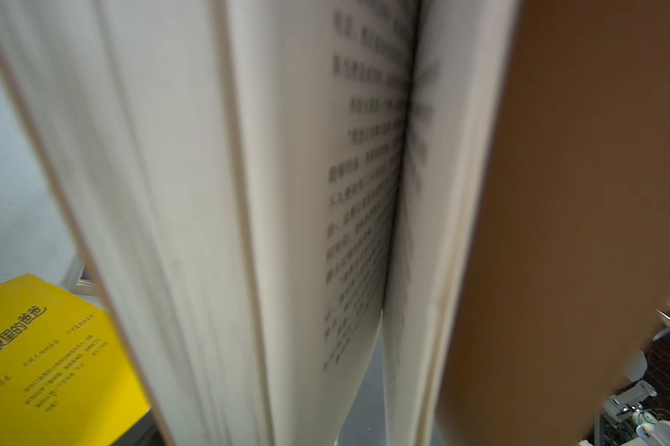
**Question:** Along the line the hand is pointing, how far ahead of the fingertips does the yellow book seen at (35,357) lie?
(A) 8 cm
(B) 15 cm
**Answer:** A

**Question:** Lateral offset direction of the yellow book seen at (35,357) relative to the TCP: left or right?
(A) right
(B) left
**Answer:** B

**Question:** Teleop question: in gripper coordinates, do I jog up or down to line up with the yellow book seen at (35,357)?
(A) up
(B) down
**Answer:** B

